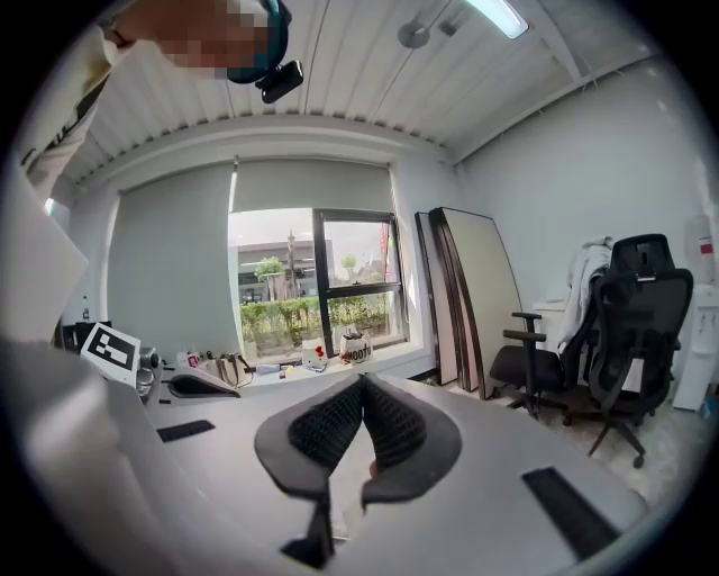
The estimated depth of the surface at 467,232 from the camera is 157.4 cm.
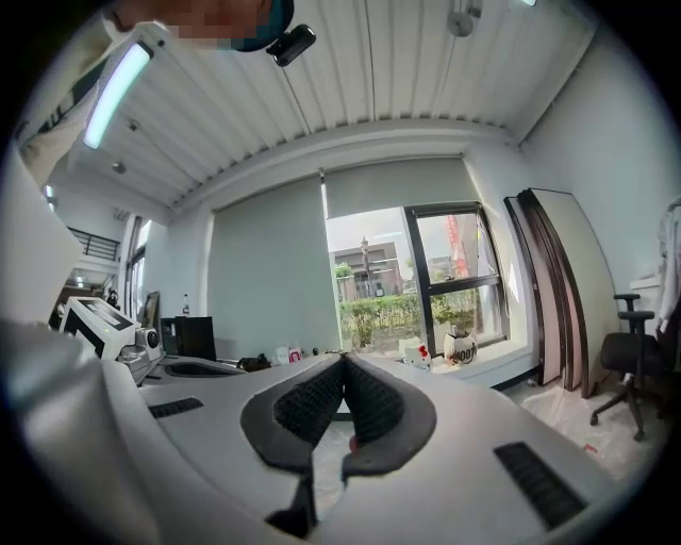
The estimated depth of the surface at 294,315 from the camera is 163.2 cm.
